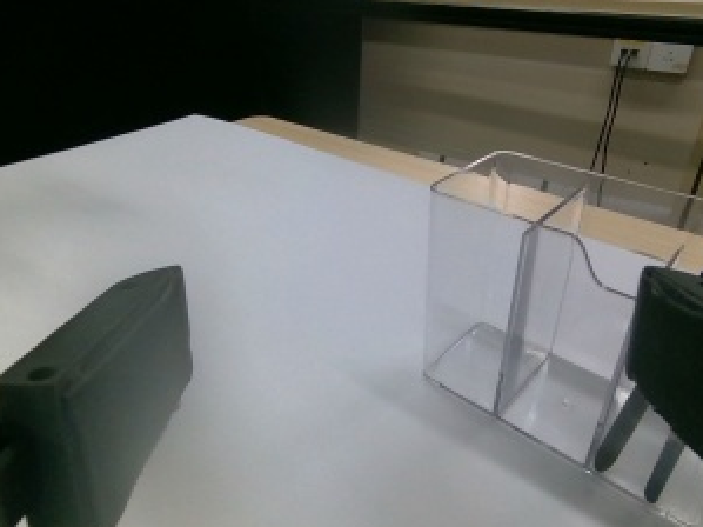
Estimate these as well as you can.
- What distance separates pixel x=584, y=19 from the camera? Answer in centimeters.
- About 97.4 centimeters
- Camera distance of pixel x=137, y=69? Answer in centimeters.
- About 117.8 centimeters
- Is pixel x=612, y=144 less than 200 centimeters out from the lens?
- Yes
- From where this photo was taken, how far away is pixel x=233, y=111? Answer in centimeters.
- About 145.9 centimeters
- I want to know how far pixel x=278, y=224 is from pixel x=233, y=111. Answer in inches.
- About 46.2 inches
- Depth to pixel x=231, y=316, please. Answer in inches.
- About 11.7 inches
